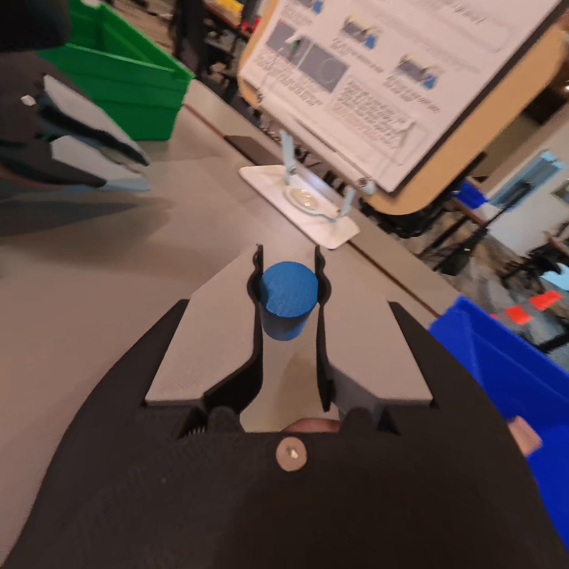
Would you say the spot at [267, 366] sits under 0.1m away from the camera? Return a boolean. False
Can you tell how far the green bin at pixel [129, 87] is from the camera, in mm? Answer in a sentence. The green bin at pixel [129, 87] is at a depth of 315mm.
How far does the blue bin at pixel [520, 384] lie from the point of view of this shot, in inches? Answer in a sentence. From where the picture was taken, the blue bin at pixel [520, 384] is about 12.3in away.
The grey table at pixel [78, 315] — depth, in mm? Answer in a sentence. Relative to the camera, the grey table at pixel [78, 315] sits at a depth of 202mm.
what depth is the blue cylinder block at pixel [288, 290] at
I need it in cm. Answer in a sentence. Seen from the camera, the blue cylinder block at pixel [288, 290] lies at a depth of 12.3cm.
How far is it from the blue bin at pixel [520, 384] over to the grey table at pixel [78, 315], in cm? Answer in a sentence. Measured in 3D, the distance from the blue bin at pixel [520, 384] to the grey table at pixel [78, 315] is 45.8cm.
